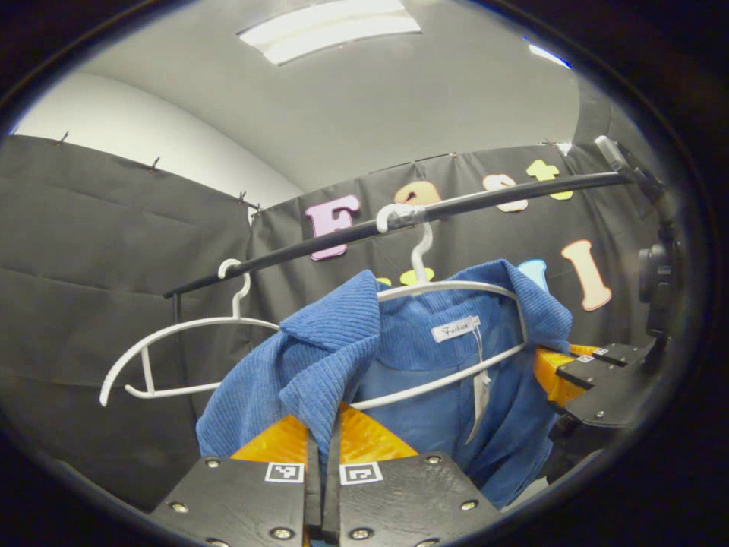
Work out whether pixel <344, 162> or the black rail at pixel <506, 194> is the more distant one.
pixel <344, 162>

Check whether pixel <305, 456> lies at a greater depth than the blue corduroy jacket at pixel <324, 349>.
No

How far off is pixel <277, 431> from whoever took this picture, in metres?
Maybe 0.090 metres.

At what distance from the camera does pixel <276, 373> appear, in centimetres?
Close to 14.3 centimetres.

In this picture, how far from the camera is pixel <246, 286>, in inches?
Its depth is about 13.6 inches.

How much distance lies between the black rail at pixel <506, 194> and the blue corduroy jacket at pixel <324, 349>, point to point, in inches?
My estimate is 9.4 inches.

